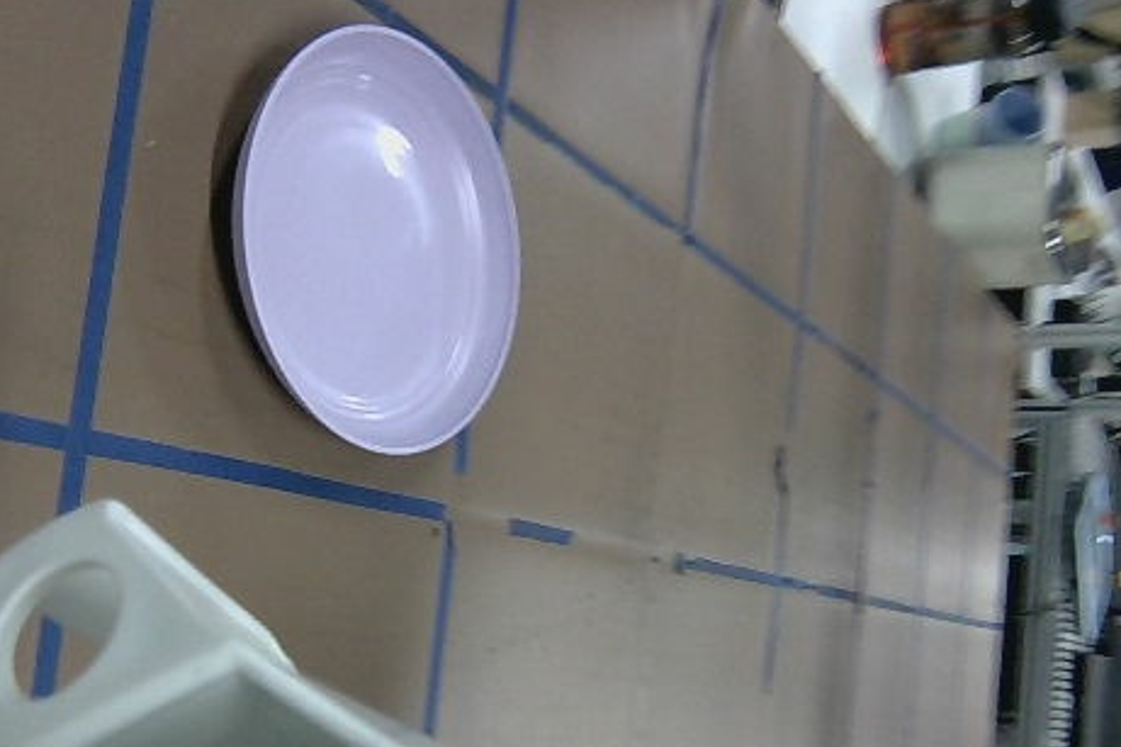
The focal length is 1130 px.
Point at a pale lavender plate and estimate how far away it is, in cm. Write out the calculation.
Pixel: (378, 249)
Edge pixels: (328, 34), (425, 449)
Size in pixels = √((425 − 328)² + (449 − 34)²) = 426 px
Actual size ≈ 20.3 cm
Depth = focal length × actual size / size in pixels = 1130 × 20.3 / 426 = 53.8 cm
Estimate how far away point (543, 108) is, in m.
0.700
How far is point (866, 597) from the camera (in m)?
1.370
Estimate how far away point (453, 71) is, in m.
0.623
